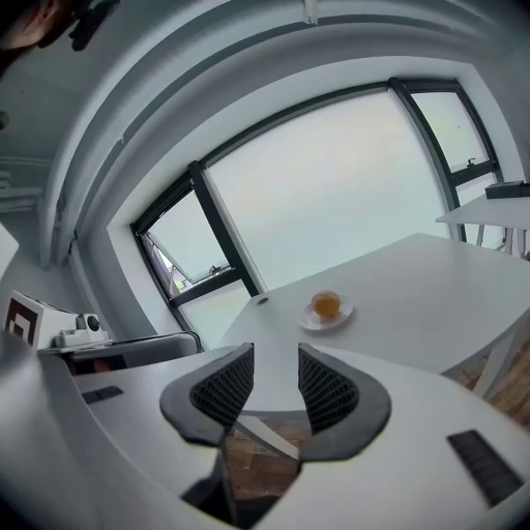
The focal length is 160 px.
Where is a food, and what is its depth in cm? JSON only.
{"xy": [326, 302], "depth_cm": 35.2}
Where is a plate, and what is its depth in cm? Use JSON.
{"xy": [312, 323], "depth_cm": 38.2}
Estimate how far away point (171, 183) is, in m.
1.027
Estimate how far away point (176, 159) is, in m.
0.808
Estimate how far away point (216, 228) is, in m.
1.036
